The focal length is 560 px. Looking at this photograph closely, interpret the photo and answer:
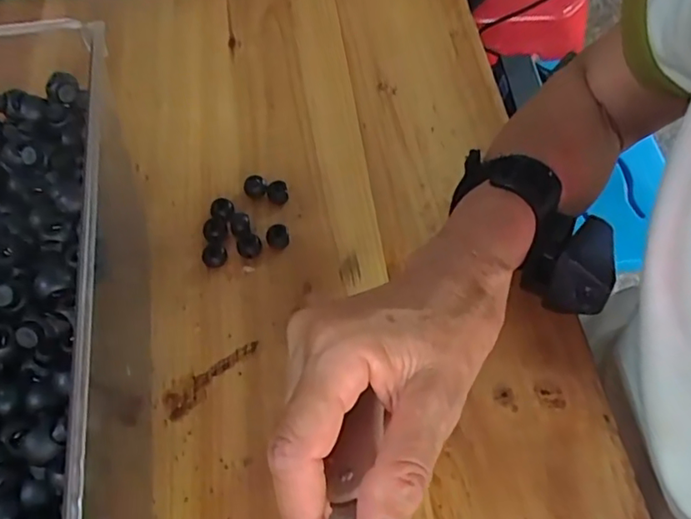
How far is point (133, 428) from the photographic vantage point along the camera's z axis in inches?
12.02

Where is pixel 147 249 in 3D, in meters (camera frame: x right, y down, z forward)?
(-0.130, -0.006, 0.357)

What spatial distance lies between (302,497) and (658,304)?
0.20 m

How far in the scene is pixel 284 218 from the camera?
374 millimetres

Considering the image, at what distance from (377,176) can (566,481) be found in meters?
0.22

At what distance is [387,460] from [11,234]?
191mm

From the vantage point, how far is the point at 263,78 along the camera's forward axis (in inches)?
17.76

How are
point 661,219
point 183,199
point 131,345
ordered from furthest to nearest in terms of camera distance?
point 183,199, point 131,345, point 661,219

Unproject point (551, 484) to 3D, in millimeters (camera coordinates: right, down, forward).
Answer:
(107, 117, 302)

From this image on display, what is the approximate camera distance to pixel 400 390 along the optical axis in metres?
0.21

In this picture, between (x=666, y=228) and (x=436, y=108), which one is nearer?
(x=666, y=228)

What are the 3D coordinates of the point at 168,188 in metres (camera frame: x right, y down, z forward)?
(-0.126, -0.050, 0.388)

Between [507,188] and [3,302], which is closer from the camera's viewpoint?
[3,302]

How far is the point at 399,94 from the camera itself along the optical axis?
435 mm

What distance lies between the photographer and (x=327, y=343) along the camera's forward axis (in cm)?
20.3

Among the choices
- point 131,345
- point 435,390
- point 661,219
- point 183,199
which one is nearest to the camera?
point 435,390

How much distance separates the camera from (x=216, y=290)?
0.35 m

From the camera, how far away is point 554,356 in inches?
13.13

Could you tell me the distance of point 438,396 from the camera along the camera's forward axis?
0.683ft

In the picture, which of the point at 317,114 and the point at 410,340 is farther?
the point at 317,114

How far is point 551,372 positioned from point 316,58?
295mm

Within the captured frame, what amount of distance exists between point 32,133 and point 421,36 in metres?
0.32
